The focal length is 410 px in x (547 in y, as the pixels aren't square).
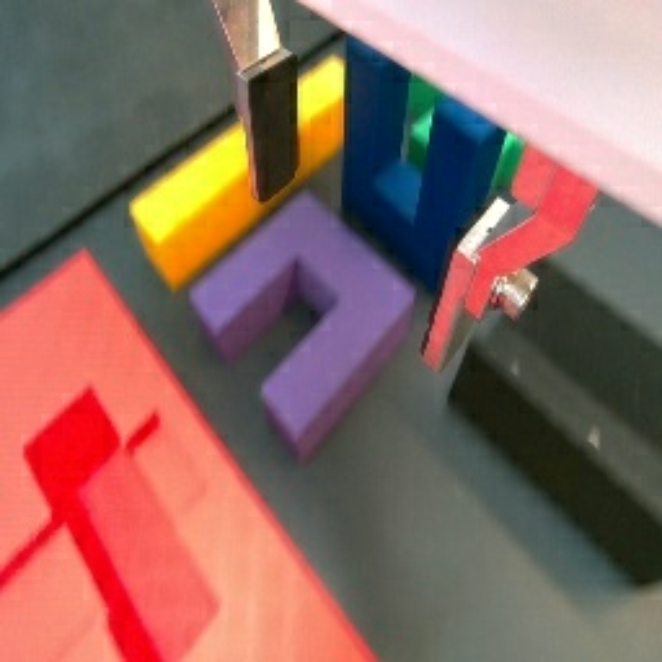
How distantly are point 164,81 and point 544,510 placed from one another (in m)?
0.365

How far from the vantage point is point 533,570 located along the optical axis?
20.8 centimetres

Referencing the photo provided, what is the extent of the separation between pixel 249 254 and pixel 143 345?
0.276 ft

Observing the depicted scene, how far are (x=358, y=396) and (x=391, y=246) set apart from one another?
9.4 centimetres

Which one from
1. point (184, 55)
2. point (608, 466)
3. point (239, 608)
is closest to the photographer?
point (239, 608)

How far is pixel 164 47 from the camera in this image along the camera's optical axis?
33.7 centimetres

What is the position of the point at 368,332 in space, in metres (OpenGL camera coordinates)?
(0.026, 0.001, -0.236)

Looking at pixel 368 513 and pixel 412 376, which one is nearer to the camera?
pixel 368 513

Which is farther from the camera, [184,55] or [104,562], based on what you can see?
[184,55]

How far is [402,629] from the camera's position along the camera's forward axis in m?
0.197

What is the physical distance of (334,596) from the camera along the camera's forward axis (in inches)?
8.02

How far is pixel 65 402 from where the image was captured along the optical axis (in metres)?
0.191

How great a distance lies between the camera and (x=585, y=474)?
0.193m

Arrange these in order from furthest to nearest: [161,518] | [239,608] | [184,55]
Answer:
[184,55]
[161,518]
[239,608]

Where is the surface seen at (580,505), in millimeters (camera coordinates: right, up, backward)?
(132, -66, -205)

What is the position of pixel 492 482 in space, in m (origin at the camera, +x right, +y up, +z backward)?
(0.096, -0.063, -0.228)

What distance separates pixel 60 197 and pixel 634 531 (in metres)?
0.392

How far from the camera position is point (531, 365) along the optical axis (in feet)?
0.828

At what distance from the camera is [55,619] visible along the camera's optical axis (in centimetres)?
16.1

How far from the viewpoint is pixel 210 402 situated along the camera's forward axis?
9.85 inches

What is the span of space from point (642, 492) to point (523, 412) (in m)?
0.053

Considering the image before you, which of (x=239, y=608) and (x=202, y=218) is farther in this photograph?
(x=202, y=218)

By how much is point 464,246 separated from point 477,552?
151mm
